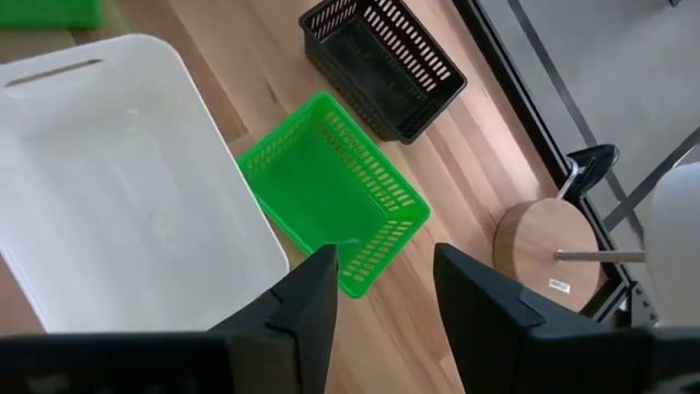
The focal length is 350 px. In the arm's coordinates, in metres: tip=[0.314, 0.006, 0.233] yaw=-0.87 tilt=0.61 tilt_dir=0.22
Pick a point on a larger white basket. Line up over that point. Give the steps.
Larger white basket: pixel (120, 187)
Spot straight below the gripper: (287, 259)
Gap right in the image ≈ -0.145 m
Gap up in the image ≈ 0.059 m
Image right, in the arm's axes = (cos(yaw), sin(yaw)) = (cos(-0.87), sin(-0.87)) = (0.645, -0.764)
Image up, in the arm's axes = (-sin(yaw), cos(yaw)) = (0.764, 0.645)
Move = gap right · image right + gap up · image up = -0.145 · (0.645, -0.764) + 0.059 · (0.764, 0.645) = (-0.048, 0.149) m
Target = tip + move = (0.314, 0.006) + (-0.048, 0.149) = (0.266, 0.155) m
Length of the move = √((-0.048)² + 0.149²) = 0.157 m
Lined up before the move (within 0.02 m)? 0.157 ≥ 0.02, so no
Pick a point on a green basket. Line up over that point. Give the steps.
Green basket: pixel (327, 192)
Spot straight below the gripper: (287, 259)
Gap right in the image ≈ 0.038 m
Gap up in the image ≈ 0.069 m
Image right, in the arm's axes = (cos(yaw), sin(yaw)) = (cos(-0.87), sin(-0.87)) = (0.645, -0.764)
Image up, in the arm's axes = (-sin(yaw), cos(yaw)) = (0.764, 0.645)
Move = gap right · image right + gap up · image up = 0.038 · (0.645, -0.764) + 0.069 · (0.764, 0.645) = (0.077, 0.015) m
Target = tip + move = (0.314, 0.006) + (0.077, 0.015) = (0.391, 0.021) m
Length of the move = √(0.077² + 0.015²) = 0.078 m
Lined up before the move (within 0.02 m)? 0.078 ≥ 0.02, so no
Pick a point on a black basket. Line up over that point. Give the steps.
Black basket: pixel (382, 66)
Spot straight below the gripper: (287, 259)
Gap right in the image ≈ 0.100 m
Gap up in the image ≈ 0.221 m
Image right, in the arm's axes = (cos(yaw), sin(yaw)) = (cos(-0.87), sin(-0.87)) = (0.645, -0.764)
Image up, in the arm's axes = (-sin(yaw), cos(yaw)) = (0.764, 0.645)
Move = gap right · image right + gap up · image up = 0.100 · (0.645, -0.764) + 0.221 · (0.764, 0.645) = (0.233, 0.066) m
Target = tip + move = (0.314, 0.006) + (0.233, 0.066) = (0.547, 0.072) m
Length of the move = √(0.233² + 0.066²) = 0.242 m
Lined up before the move (within 0.02 m)? 0.242 ≥ 0.02, so no
